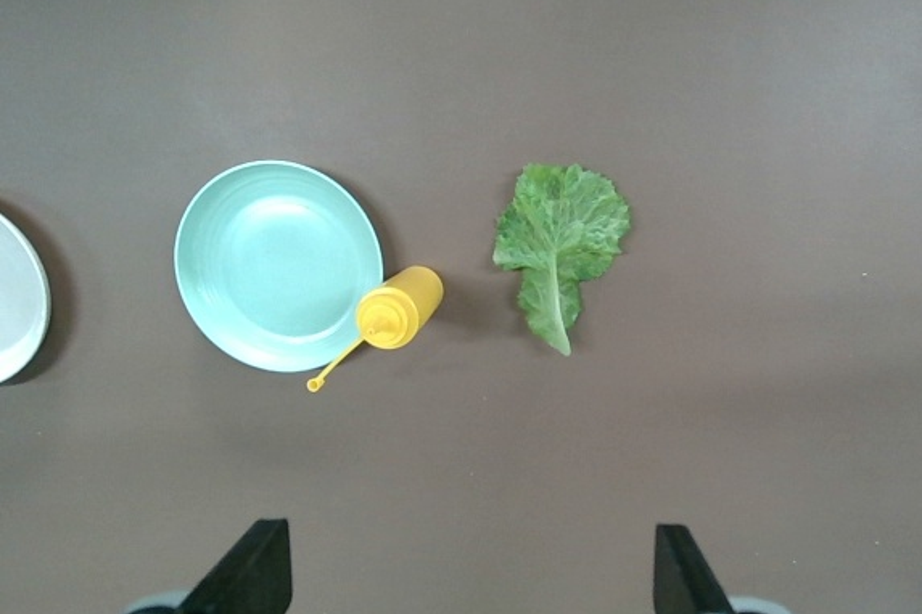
The fingertips will meet the lettuce leaf after a gripper-frame move of 5.6 cm to the right, 9.2 cm up and 41.8 cm forward.
Measured at the fingertips, my distance to the yellow squeeze bottle at 403,304 is 31.2 cm.
